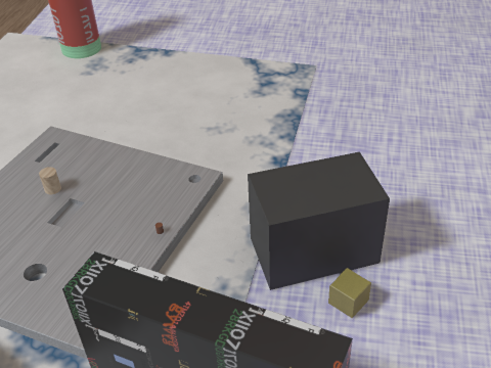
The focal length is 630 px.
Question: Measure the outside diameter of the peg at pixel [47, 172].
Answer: Approx. 1.4 centimeters

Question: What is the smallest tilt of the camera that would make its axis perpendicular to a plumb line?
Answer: Approx. 42°

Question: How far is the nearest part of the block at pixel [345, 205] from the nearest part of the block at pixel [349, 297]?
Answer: Approx. 1.2 centimeters

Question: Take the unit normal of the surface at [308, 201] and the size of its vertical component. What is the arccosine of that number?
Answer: Approx. 0°

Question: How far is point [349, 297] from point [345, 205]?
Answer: Approx. 6.5 centimeters

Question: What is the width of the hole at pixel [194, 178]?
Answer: Approx. 1.1 centimeters

